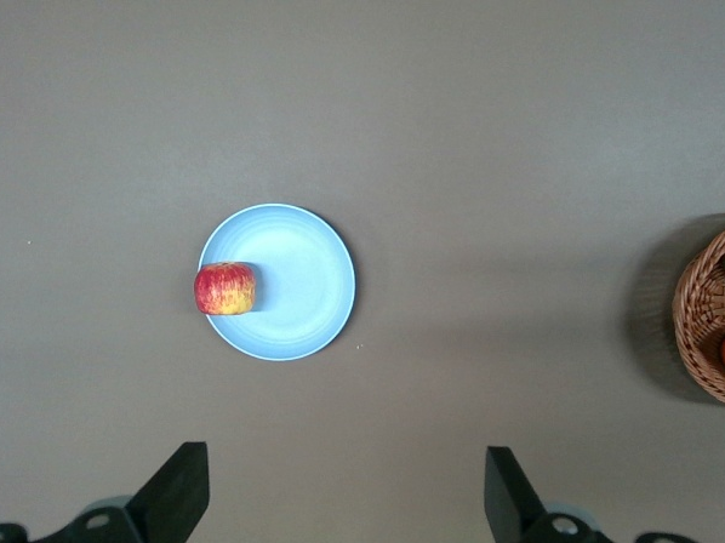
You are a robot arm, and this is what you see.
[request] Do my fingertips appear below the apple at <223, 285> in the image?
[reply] Yes.
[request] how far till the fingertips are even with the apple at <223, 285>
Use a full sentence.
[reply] To be level with the apple at <223, 285>, the gripper must still advance 388 mm.
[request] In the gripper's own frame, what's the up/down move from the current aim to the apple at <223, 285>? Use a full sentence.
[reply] The up/down offset of the apple at <223, 285> from the tool axis, in the tool frame, is 41 mm up.
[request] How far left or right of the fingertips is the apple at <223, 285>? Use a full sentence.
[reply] To be in line with the apple at <223, 285>, the fingertips should slide 169 mm left.
